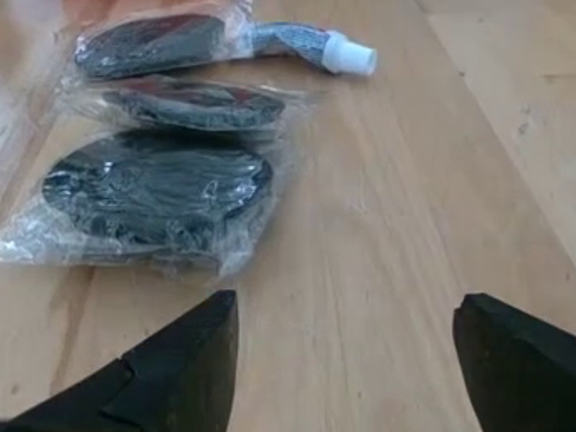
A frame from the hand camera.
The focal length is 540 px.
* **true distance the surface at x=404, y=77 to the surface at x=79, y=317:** 23 centimetres
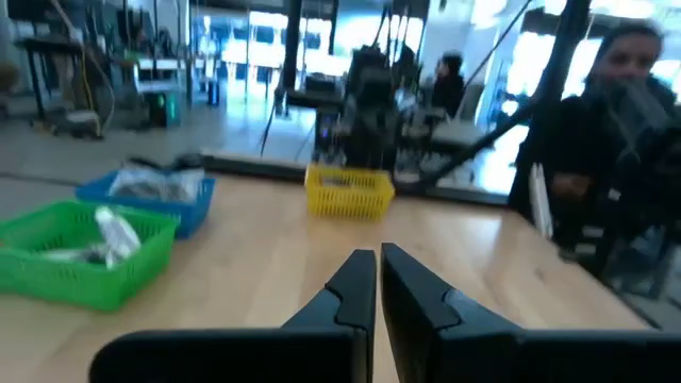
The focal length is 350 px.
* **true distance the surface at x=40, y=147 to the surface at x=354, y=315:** 348 centimetres
